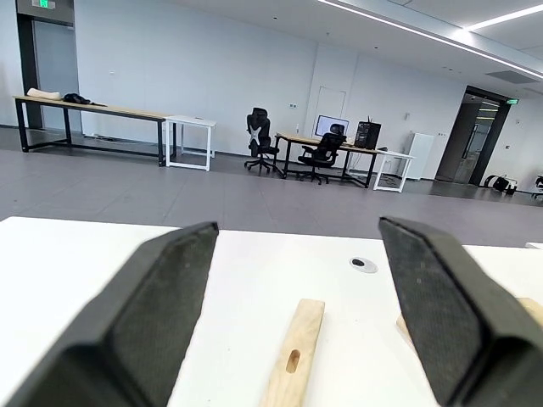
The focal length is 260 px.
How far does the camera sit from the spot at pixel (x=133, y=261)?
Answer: 0.063 m
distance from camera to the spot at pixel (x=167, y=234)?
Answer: 0.074 m
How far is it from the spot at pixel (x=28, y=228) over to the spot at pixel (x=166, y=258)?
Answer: 0.592 m
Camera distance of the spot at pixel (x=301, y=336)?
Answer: 0.319 m
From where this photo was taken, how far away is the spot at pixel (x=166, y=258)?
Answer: 0.066 m
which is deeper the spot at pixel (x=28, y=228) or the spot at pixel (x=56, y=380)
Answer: the spot at pixel (x=28, y=228)
